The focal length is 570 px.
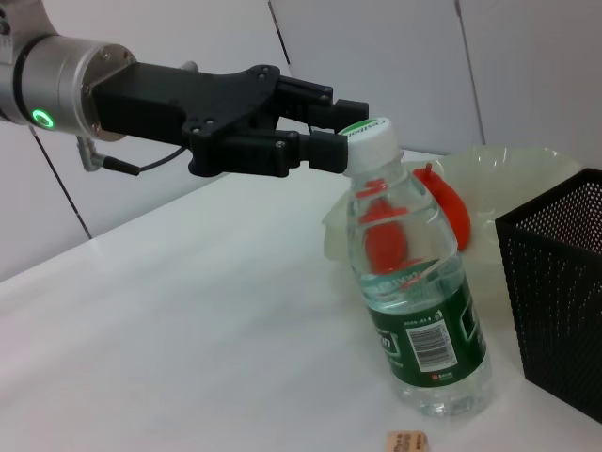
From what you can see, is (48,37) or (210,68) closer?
(48,37)

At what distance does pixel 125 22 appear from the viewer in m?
0.818

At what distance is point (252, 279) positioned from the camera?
1.916 ft

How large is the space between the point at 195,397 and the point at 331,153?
248 mm

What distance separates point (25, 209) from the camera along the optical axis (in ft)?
2.697

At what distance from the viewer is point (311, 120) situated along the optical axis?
13.25 inches

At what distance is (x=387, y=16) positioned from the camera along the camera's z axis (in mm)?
695

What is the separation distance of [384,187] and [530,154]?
0.290 m

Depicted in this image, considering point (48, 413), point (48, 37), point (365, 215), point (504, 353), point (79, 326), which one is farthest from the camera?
point (79, 326)

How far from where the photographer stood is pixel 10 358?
59.1cm

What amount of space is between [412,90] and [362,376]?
0.433 meters

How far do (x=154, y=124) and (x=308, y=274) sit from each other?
27.6cm

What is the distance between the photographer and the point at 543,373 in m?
0.331

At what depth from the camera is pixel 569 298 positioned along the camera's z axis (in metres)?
0.282

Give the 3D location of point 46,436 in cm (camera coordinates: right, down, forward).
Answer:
(-20.5, 16.4, 45.2)

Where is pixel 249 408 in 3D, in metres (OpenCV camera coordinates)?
(-0.041, 0.128, 0.406)

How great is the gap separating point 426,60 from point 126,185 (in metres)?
0.491

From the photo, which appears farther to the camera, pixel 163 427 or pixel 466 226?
pixel 466 226

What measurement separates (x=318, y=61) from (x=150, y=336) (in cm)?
51.5

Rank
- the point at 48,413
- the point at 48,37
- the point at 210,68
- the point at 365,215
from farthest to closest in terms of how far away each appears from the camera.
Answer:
1. the point at 210,68
2. the point at 48,413
3. the point at 48,37
4. the point at 365,215

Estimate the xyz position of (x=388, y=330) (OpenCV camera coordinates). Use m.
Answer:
(0.045, 0.058, 0.318)

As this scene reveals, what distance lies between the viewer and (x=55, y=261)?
82.0cm

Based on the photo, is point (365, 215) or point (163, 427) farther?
point (163, 427)
